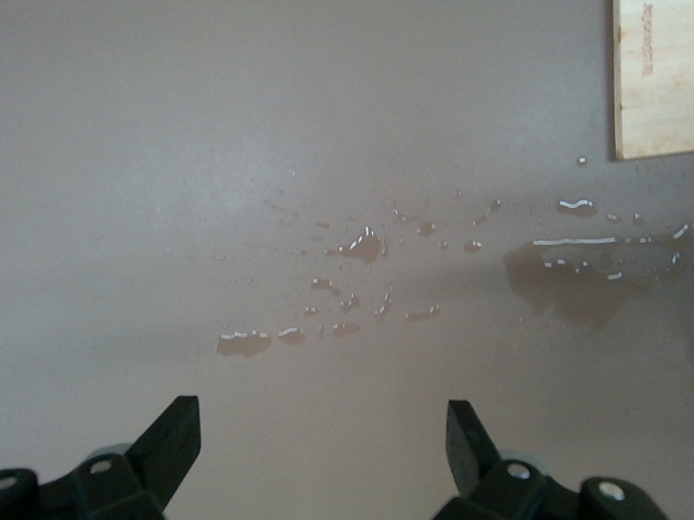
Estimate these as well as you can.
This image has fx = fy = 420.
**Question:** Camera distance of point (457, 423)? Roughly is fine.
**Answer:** 14 centimetres.

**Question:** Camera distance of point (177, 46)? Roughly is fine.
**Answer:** 48 centimetres.

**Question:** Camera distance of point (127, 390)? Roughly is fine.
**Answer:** 56 centimetres.

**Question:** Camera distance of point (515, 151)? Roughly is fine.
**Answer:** 48 centimetres.

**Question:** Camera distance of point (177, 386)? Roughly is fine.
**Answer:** 56 centimetres.

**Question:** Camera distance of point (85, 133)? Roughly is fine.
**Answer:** 50 centimetres.

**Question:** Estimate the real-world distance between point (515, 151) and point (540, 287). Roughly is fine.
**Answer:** 16 centimetres.

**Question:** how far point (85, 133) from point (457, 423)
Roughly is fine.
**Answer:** 55 centimetres.

